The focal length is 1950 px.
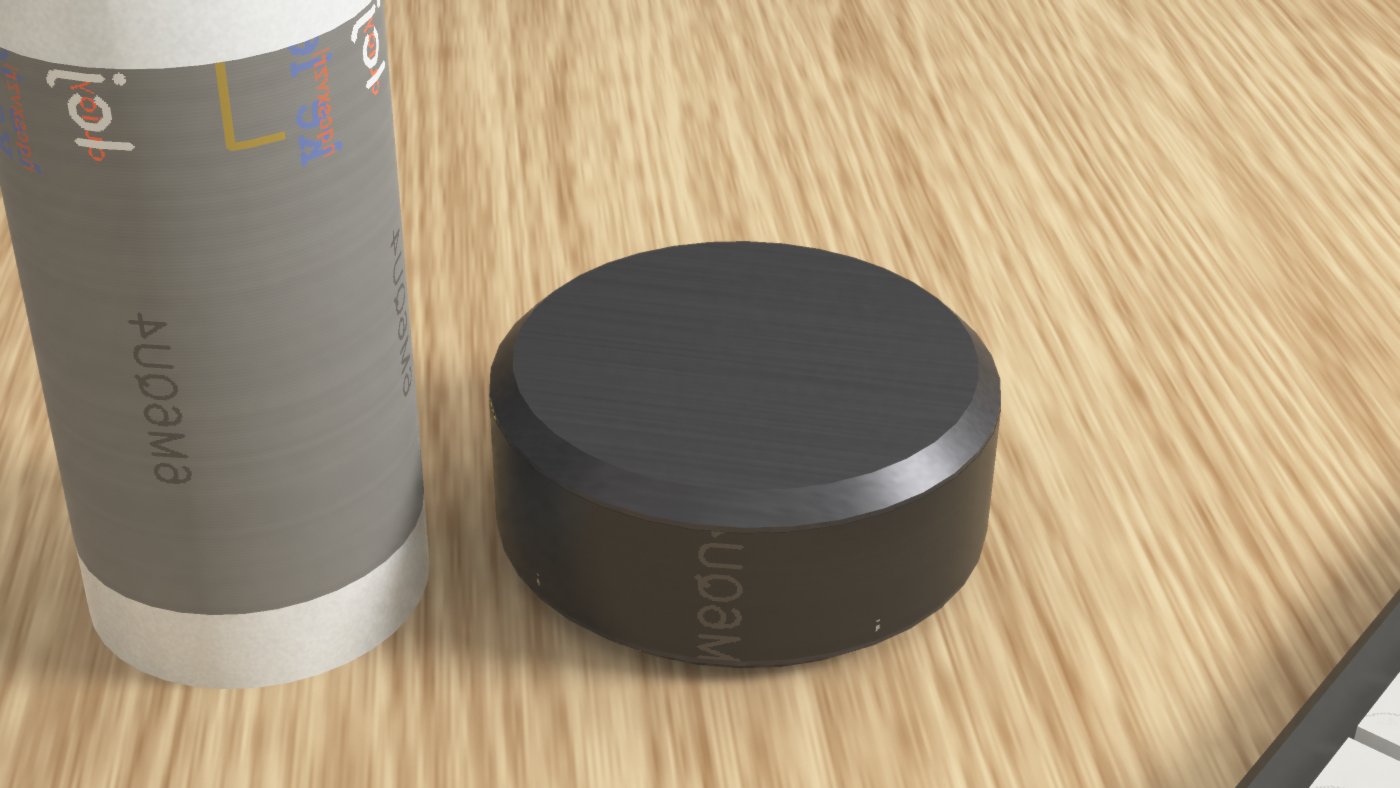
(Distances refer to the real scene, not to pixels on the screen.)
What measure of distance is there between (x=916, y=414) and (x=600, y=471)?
5.1 centimetres

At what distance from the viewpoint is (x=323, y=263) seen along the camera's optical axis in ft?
0.90

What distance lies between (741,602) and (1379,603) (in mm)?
111

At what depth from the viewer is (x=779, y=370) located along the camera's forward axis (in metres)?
0.32

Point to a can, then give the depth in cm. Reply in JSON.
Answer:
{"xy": [743, 452], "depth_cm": 30.0}

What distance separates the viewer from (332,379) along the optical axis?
0.930 feet

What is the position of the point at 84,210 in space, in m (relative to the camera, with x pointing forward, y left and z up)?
(0.261, 0.082, 0.024)

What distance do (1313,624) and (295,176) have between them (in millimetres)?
179

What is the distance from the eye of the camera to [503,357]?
1.066ft

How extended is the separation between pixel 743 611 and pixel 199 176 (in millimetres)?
104

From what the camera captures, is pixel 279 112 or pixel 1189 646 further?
pixel 1189 646

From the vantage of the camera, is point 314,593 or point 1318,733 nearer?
point 1318,733

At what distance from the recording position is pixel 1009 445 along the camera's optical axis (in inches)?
14.31

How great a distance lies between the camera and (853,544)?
29.6 cm

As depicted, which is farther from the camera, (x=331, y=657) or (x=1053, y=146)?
(x=1053, y=146)

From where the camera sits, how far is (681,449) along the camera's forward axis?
30.0cm

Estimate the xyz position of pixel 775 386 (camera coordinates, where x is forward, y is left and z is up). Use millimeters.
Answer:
(315, -12, 1)

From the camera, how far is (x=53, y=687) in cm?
30.5
